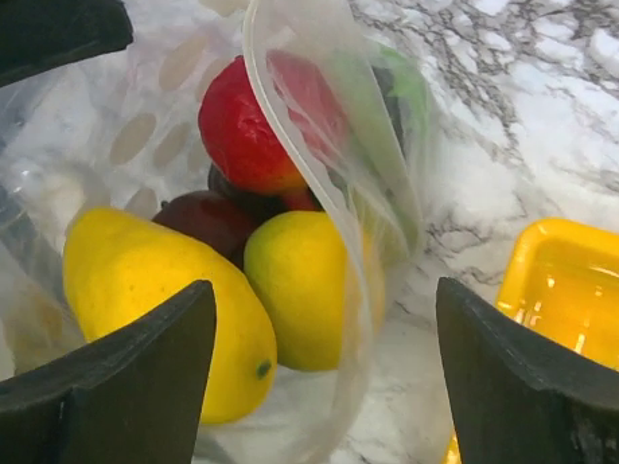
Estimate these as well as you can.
less depth (the spot at pixel 610,201 vs the spot at pixel 514,334) = spot at pixel 514,334
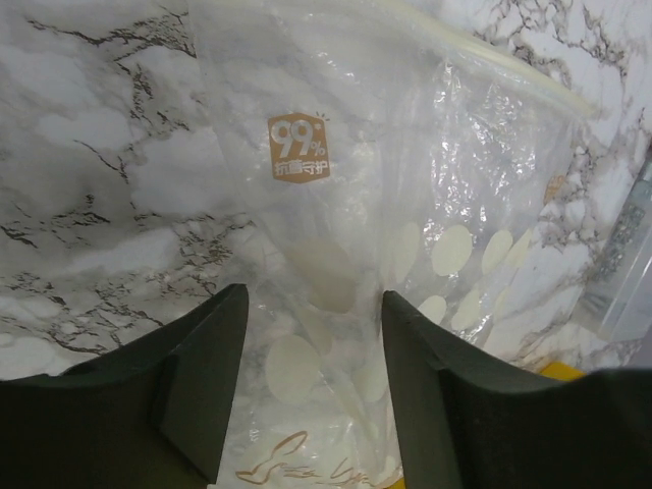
less depth (the spot at pixel 64,141 vs the spot at pixel 214,350) = spot at pixel 214,350
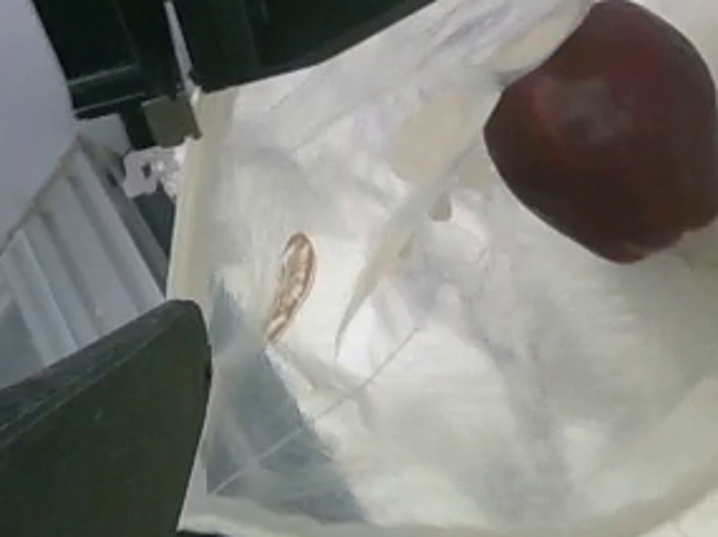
less depth (the spot at pixel 699,379 vs the spot at pixel 104,497) = spot at pixel 104,497
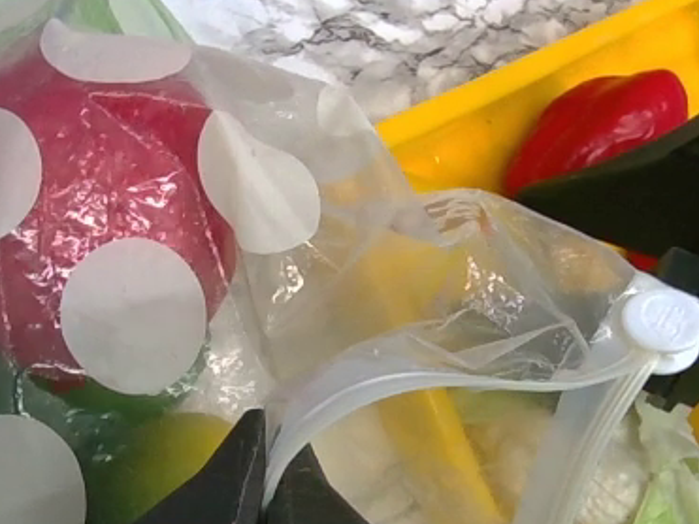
less depth (the spot at pixel 673,57 vs the spot at pixel 49,279) = spot at pixel 49,279
